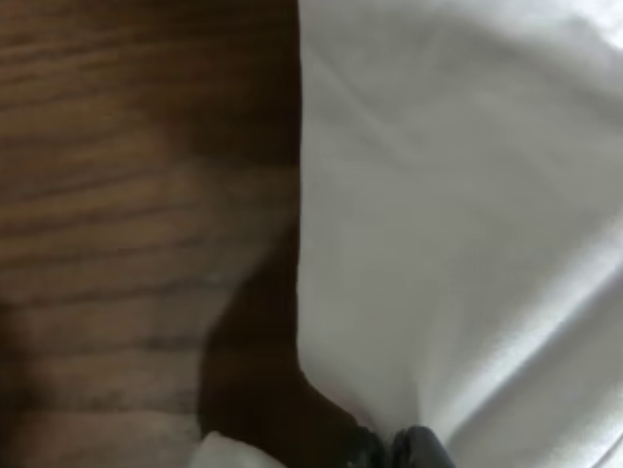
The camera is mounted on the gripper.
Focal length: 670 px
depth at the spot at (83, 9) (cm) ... 17.1
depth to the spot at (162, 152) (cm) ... 17.8
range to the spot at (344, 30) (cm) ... 16.8
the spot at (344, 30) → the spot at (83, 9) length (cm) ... 6.4
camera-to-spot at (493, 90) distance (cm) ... 17.0
